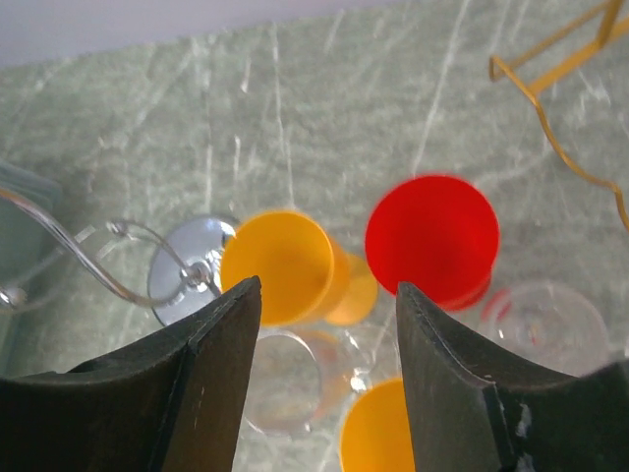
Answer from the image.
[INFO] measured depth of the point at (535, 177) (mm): 399
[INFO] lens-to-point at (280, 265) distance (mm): 351
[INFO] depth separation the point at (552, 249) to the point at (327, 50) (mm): 131
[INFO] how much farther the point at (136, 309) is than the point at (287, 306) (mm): 199
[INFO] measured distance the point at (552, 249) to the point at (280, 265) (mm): 251
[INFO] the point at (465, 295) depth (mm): 247
